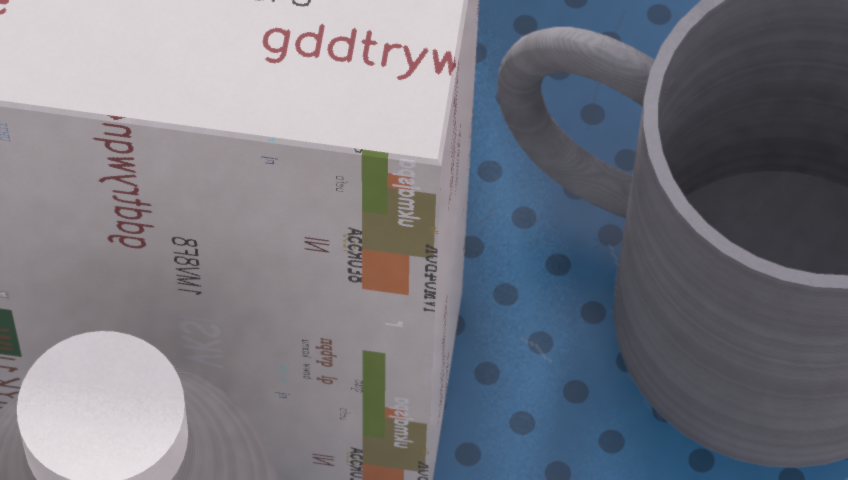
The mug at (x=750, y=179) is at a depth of 764 mm.
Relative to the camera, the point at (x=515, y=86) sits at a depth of 714 mm.
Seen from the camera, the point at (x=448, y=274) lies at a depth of 669 mm.
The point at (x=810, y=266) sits 754 mm from the camera.
